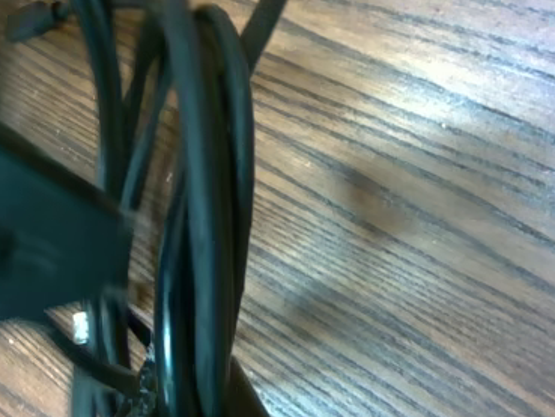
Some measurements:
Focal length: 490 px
Question: Give me the depth of pixel (86, 222). Use metres.
Answer: 0.078

Question: distance camera pixel (430, 383)
Use metres.
Answer: 0.140

Question: I'm checking: pixel (465, 286) further than 0.07m from the camera? (Y/N)
Answer: Y

